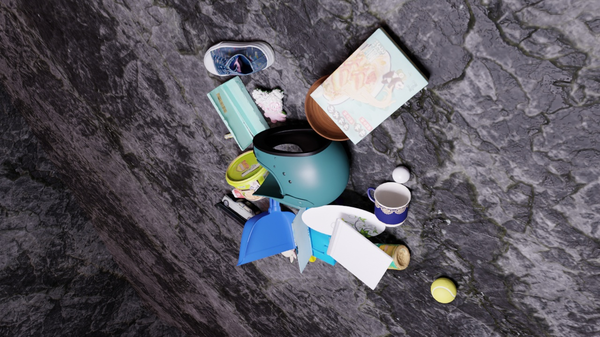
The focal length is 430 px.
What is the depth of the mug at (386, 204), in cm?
106.6
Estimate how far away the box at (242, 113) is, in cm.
118.8
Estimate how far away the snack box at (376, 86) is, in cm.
87.0
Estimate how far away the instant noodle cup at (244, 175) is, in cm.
128.6
